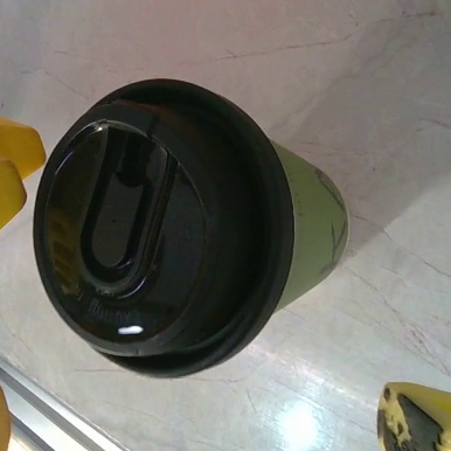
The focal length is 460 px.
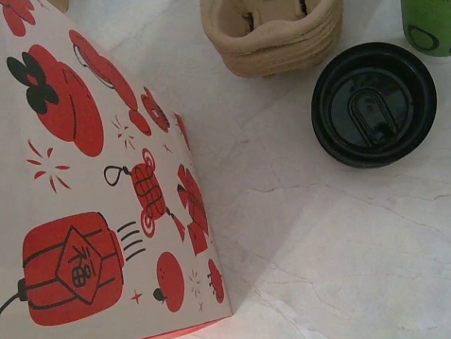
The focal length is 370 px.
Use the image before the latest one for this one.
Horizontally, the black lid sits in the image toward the left.
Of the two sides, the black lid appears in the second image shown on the right.
